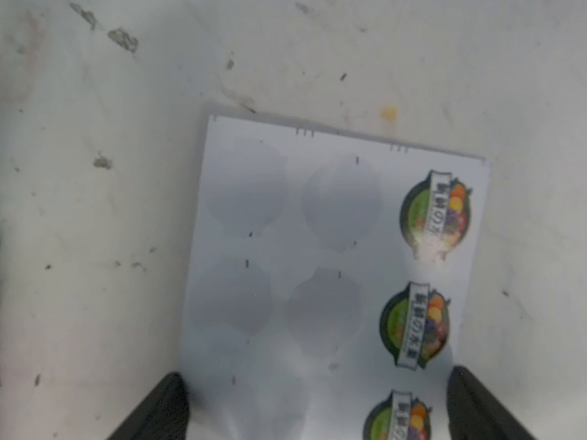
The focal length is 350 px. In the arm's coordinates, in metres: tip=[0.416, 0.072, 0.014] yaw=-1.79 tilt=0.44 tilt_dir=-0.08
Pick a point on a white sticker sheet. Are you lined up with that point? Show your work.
White sticker sheet: pixel (322, 210)
Where the gripper would land: (310, 380)
Error right in the image ≈ 0.003 m
Error up in the image ≈ 0.045 m
Image right, in the arm's axes = (cos(yaw), sin(yaw)) = (cos(-1.79), sin(-1.79)) = (-0.217, -0.976)
Image up, in the arm's axes = (-sin(yaw), cos(yaw)) = (0.976, -0.217)
Move = error right · image right + error up · image up = 0.003 · (-0.217, -0.976) + 0.045 · (0.976, -0.217) = (0.043, -0.013) m
New position = tip + move = (0.416, 0.072) + (0.043, -0.013) = (0.459, 0.059) m
Length of the move = √(0.043² + (-0.013)²) = 0.045 m
Lined up (within 0.02 m)? 0.045 ≥ 0.02, so no
